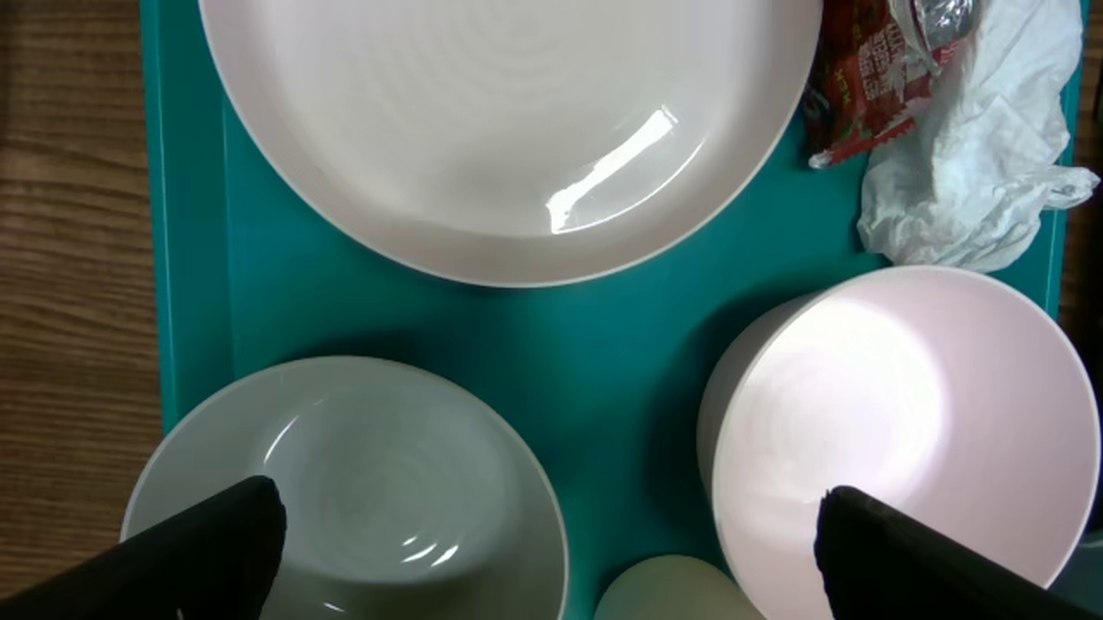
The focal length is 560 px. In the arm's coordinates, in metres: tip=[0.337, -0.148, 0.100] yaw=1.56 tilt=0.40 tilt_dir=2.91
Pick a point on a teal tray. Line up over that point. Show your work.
Teal tray: pixel (588, 355)
Going straight down, the gripper lands at: (524, 389)
Gap right in the picture ≈ 0.023 m
Gap up in the picture ≈ 0.011 m
Picture right, in the arm's axes = (cos(yaw), sin(yaw)) = (cos(1.56), sin(1.56)) = (0.011, 1.000)
Picture up, in the arm's axes = (-sin(yaw), cos(yaw)) = (-1.000, 0.011)
Move = gap right · picture right + gap up · picture up = 0.023 · (0.011, 1.000) + 0.011 · (-1.000, 0.011) = (-0.011, 0.023) m
New position = tip + move = (0.337, -0.148) + (-0.011, 0.023) = (0.326, -0.125) m
Distance to move = √((-0.011)² + 0.023²) = 0.025 m
Lined up to begin with (within 0.02 m)? 0.025 ≥ 0.02, so no
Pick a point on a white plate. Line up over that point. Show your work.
White plate: pixel (519, 138)
Going straight down, the gripper lands at: (524, 389)
Gap right in the picture ≈ -0.002 m
Gap up in the picture ≈ 0.085 m
Picture right, in the arm's axes = (cos(yaw), sin(yaw)) = (cos(1.56), sin(1.56)) = (0.011, 1.000)
Picture up, in the arm's axes = (-sin(yaw), cos(yaw)) = (-1.000, 0.011)
Move = gap right · picture right + gap up · picture up = -0.002 · (0.011, 1.000) + 0.085 · (-1.000, 0.011) = (-0.085, -0.001) m
New position = tip + move = (0.337, -0.148) + (-0.085, -0.001) = (0.252, -0.149) m
Distance to move = √((-0.085)² + (-0.001)²) = 0.085 m
Lined up to begin with (within 0.02 m)? 0.085 ≥ 0.02, so no
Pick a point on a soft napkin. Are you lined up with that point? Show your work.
Soft napkin: pixel (962, 183)
Going straight down, the gripper lands at: (524, 389)
Gap right in the picture ≈ 0.136 m
Gap up in the picture ≈ 0.069 m
Picture right, in the arm's axes = (cos(yaw), sin(yaw)) = (cos(1.56), sin(1.56)) = (0.011, 1.000)
Picture up, in the arm's axes = (-sin(yaw), cos(yaw)) = (-1.000, 0.011)
Move = gap right · picture right + gap up · picture up = 0.136 · (0.011, 1.000) + 0.069 · (-1.000, 0.011) = (-0.068, 0.137) m
New position = tip + move = (0.337, -0.148) + (-0.068, 0.137) = (0.269, -0.011) m
Distance to move = √((-0.068)² + 0.137²) = 0.153 m
Lined up (within 0.02 m)? 0.153 ≥ 0.02, so no
